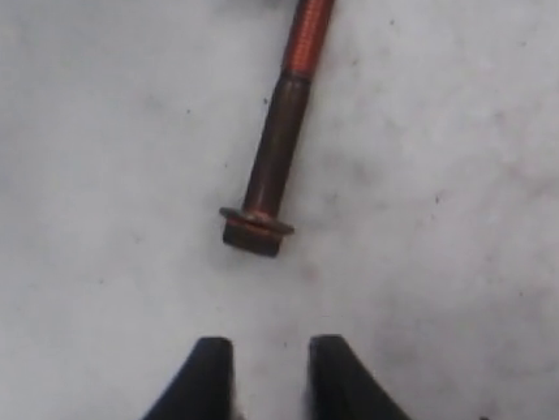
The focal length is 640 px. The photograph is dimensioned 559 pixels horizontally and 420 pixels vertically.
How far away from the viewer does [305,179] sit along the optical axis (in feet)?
0.582

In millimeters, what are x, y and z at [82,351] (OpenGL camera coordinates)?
(-56, -40, -181)

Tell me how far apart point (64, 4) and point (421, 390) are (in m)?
0.146

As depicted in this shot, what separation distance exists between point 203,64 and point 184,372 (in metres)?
0.103

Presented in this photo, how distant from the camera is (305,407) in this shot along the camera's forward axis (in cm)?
17.9

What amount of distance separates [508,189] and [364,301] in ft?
0.163

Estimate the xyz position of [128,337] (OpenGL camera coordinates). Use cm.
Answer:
(-4.3, -3.6, -18.1)

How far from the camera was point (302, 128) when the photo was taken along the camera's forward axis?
0.581ft

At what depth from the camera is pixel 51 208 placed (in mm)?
181

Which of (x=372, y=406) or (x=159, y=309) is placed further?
(x=159, y=309)

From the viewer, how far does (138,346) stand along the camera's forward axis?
180mm

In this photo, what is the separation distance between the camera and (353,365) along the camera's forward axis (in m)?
0.102

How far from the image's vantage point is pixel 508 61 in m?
0.174

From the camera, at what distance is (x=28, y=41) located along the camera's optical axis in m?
0.180

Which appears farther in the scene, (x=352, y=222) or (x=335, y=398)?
(x=352, y=222)

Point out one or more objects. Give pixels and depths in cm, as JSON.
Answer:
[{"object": "bolt", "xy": [275, 131], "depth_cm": 16.7}]

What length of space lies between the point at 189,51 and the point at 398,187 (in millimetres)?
69
